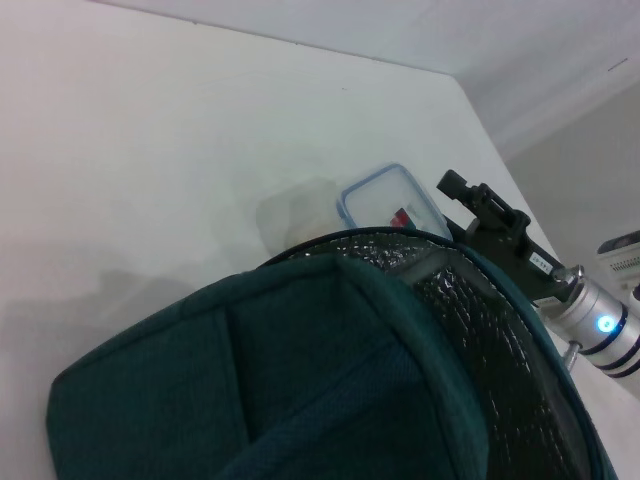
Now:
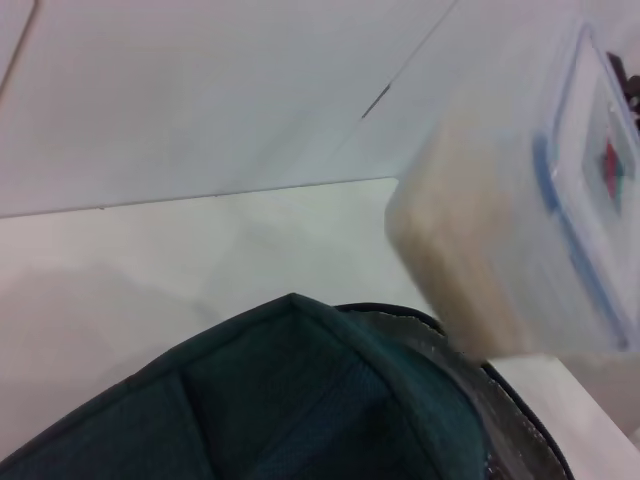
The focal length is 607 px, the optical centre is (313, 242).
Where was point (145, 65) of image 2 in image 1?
out of view
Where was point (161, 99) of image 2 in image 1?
out of view
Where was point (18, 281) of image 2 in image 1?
[122, 64]
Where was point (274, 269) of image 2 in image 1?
[333, 123]
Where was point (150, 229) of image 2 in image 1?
[233, 55]
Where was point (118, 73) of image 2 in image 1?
out of view
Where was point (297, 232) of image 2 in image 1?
[358, 97]
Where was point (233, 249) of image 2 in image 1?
[300, 95]
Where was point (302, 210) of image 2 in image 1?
[365, 79]
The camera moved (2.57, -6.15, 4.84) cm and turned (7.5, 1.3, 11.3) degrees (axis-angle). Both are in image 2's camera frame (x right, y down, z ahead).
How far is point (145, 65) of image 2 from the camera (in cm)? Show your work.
Match in image 1: out of view, so can't triangulate
Estimated depth: about 36.0 cm
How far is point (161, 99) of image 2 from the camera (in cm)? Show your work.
Match in image 1: out of view, so can't triangulate
Estimated depth: about 39.4 cm
